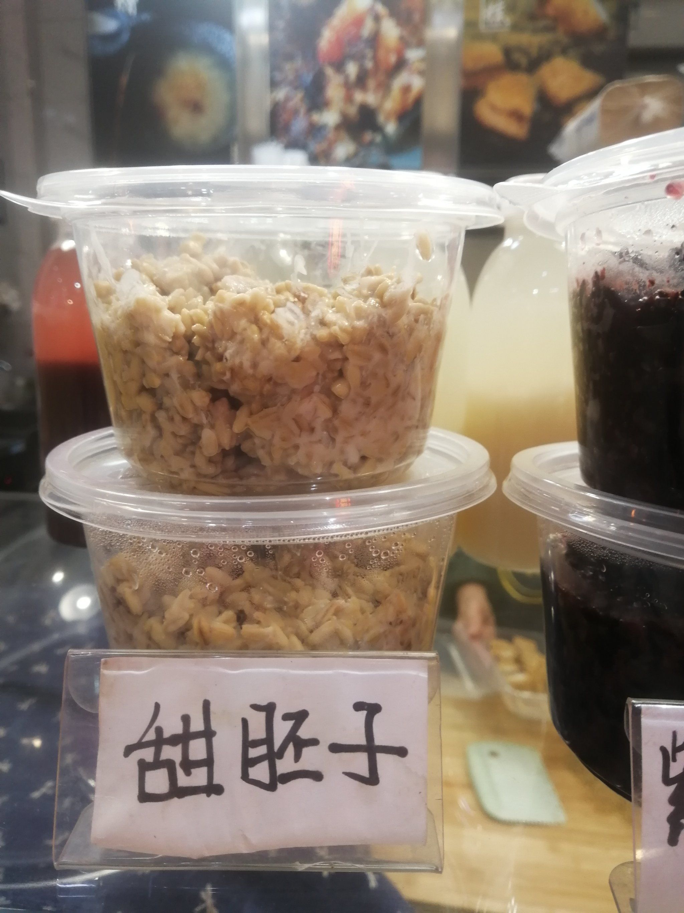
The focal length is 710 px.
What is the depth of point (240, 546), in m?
0.174
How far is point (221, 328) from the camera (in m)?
0.171
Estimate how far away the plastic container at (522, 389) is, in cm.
33.1
